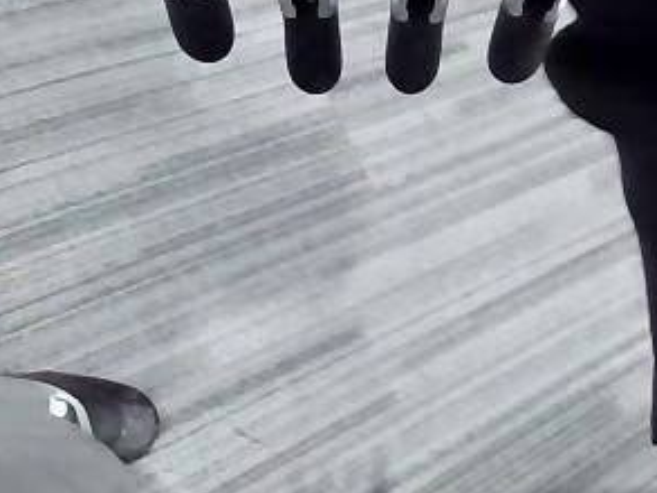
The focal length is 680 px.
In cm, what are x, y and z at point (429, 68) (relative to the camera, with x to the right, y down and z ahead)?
(2.7, -4.8, 17.8)

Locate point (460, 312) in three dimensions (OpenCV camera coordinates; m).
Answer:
(0.125, 0.062, 0.633)

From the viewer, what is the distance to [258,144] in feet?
2.05

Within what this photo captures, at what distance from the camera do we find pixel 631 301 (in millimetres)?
673

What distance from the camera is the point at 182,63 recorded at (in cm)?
62.6

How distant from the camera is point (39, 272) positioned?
0.57 meters

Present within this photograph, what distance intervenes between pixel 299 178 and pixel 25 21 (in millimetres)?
260

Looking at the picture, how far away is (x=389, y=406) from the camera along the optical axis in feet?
1.98

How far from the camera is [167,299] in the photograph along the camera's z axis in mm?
588

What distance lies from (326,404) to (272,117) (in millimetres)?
259

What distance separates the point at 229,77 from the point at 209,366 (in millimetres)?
255

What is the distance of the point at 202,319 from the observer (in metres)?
0.59

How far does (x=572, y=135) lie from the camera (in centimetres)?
69.8

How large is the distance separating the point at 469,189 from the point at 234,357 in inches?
10.55

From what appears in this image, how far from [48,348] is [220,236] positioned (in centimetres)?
14.9

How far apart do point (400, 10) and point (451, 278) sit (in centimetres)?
50.0

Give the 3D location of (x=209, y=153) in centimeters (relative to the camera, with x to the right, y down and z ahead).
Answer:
(-10.2, -8.3, 61.6)

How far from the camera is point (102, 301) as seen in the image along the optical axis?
57.8 centimetres
